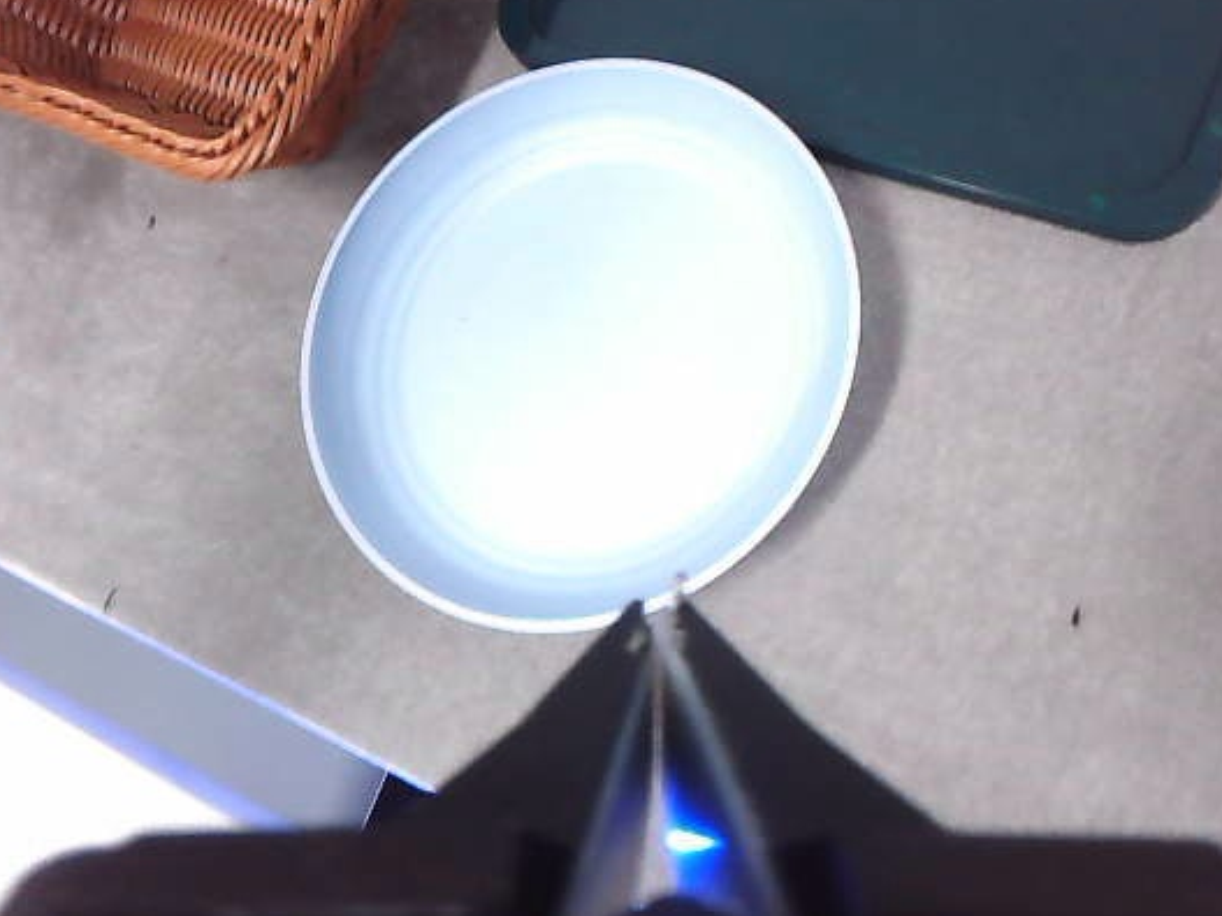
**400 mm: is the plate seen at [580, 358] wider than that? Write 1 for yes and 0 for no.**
0

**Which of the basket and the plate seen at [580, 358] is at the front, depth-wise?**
the plate

